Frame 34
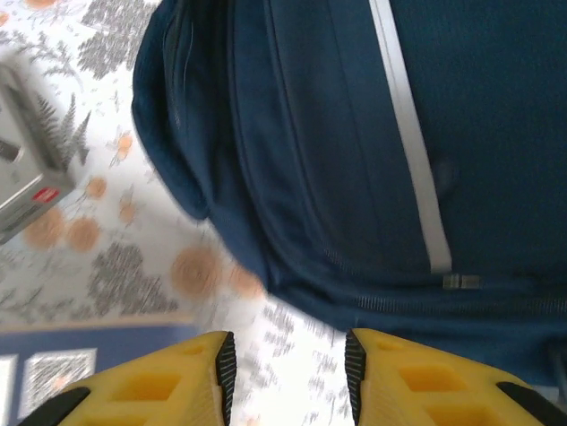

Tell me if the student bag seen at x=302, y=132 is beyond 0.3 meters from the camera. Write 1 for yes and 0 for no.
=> 0
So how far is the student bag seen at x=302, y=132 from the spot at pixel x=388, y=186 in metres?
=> 0.051
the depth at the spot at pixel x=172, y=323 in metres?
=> 0.258
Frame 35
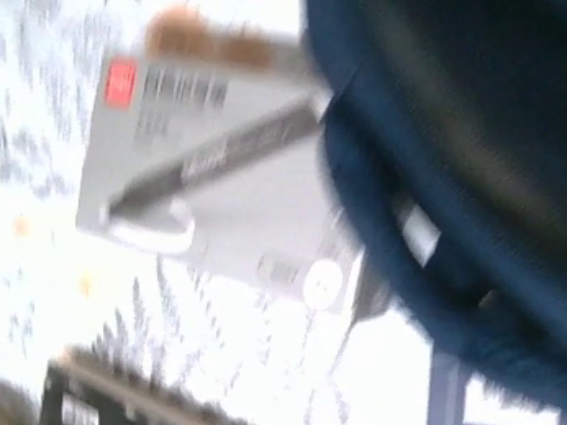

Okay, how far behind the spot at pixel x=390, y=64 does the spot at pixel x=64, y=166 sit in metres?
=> 0.196
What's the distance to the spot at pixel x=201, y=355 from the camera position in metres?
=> 0.311
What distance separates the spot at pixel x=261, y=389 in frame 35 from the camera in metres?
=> 0.291
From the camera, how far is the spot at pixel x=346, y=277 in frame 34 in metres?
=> 0.183
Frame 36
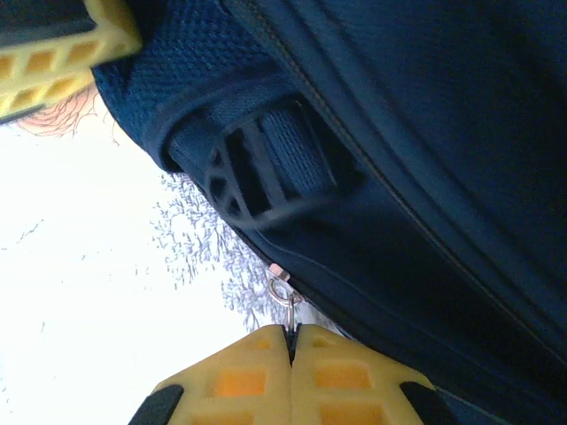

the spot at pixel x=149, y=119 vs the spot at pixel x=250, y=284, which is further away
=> spot at pixel x=250, y=284
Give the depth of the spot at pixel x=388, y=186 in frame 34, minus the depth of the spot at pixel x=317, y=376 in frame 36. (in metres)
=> 0.100
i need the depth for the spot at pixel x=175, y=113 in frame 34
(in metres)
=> 0.196
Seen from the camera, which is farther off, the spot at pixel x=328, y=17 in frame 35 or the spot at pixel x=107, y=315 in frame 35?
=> spot at pixel x=107, y=315 in frame 35
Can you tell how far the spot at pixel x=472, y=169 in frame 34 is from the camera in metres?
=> 0.160
